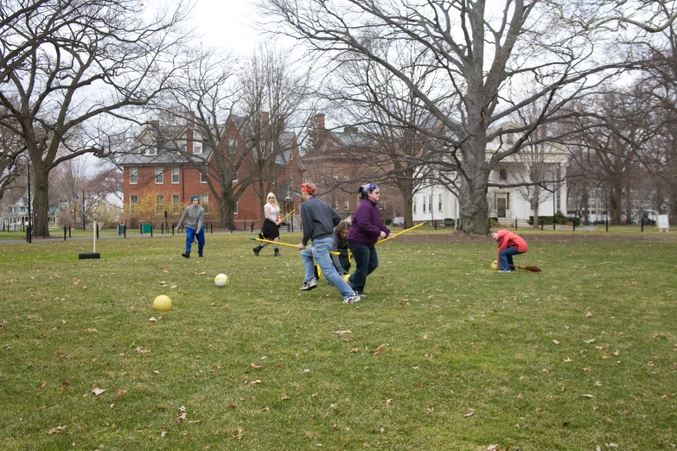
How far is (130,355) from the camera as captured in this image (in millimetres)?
6301

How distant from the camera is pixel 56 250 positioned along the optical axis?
2073cm

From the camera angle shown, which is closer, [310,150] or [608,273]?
[608,273]

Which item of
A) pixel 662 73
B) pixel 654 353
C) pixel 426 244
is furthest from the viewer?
pixel 426 244

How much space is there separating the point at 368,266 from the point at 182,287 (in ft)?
11.6

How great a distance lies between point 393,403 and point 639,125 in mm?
20880

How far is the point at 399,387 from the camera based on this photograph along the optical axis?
536 cm

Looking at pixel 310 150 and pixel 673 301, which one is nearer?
pixel 673 301

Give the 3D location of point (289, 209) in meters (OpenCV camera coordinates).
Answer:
(-5.99, -1.94, 68.44)

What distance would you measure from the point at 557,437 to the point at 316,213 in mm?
5705

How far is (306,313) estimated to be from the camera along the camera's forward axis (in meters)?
8.42

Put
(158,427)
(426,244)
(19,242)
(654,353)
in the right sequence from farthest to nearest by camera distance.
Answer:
(19,242)
(426,244)
(654,353)
(158,427)

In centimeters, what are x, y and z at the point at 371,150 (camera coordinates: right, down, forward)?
(149, -338, 2545)

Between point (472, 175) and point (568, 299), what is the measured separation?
54.5 ft

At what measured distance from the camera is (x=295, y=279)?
1177 centimetres

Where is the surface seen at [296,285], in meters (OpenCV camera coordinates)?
(-0.81, 1.17, 10.99)

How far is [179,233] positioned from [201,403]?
3617 centimetres

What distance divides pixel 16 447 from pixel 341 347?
345 cm

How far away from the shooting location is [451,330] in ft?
24.0

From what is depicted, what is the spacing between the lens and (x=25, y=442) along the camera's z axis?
4.23 m

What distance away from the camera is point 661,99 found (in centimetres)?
1955

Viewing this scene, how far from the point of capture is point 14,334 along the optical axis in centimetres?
704

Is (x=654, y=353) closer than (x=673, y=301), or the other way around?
(x=654, y=353)
